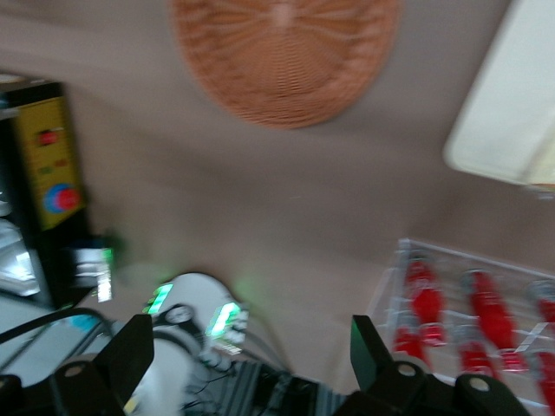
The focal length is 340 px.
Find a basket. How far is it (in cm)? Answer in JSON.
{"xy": [286, 61], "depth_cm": 49.1}
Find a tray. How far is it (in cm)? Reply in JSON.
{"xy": [511, 113], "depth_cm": 46.7}
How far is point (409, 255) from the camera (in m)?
0.595
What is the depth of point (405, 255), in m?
0.598
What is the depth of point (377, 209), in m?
0.583
